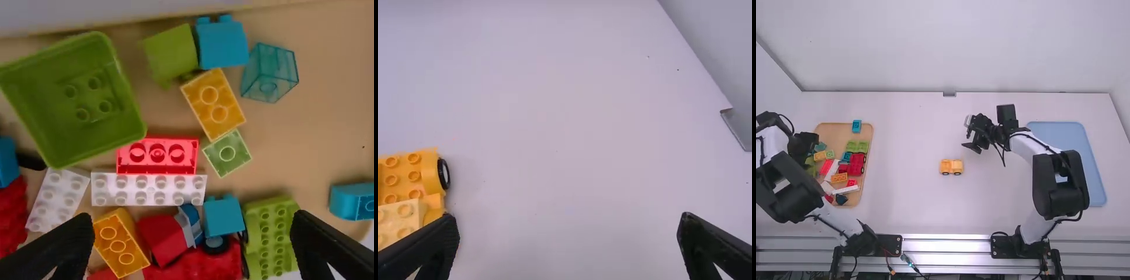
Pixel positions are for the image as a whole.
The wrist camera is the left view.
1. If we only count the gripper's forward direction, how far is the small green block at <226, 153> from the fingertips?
roughly 0.092 metres
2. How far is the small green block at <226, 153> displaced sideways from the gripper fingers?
right by 0.028 metres
